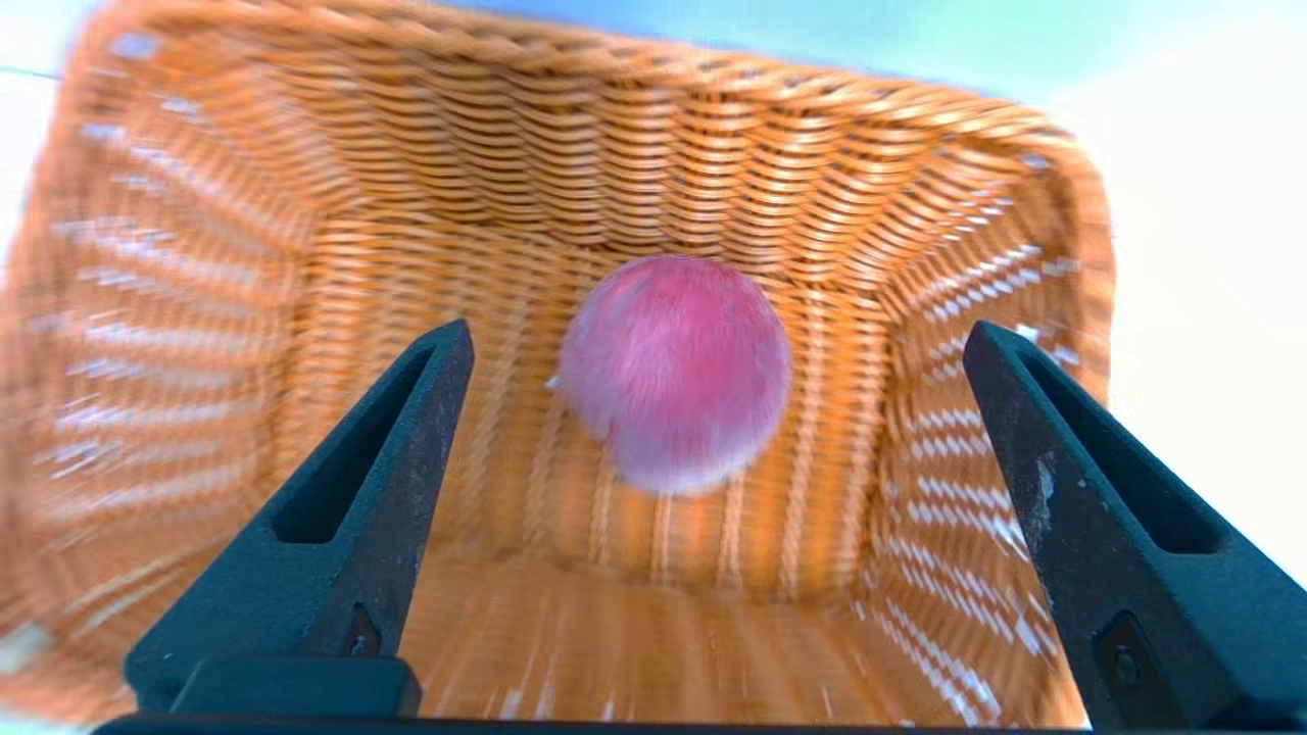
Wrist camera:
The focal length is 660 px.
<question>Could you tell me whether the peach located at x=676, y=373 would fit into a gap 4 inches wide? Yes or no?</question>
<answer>yes</answer>
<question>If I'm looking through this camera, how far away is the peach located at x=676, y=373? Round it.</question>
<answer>7 inches</answer>
